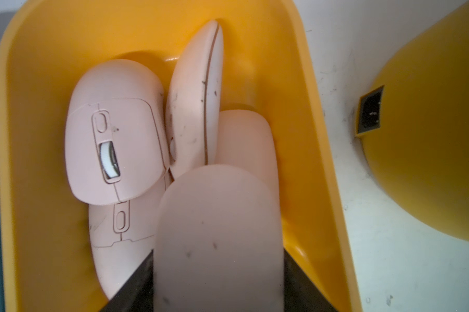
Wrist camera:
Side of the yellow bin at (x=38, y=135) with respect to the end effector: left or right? left
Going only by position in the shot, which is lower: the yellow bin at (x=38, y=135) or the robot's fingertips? the robot's fingertips
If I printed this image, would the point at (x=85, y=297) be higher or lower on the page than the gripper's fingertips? lower
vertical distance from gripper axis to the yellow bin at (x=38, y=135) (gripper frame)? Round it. up by 0.05 m
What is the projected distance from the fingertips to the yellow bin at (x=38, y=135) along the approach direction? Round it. approx. 0.03 m
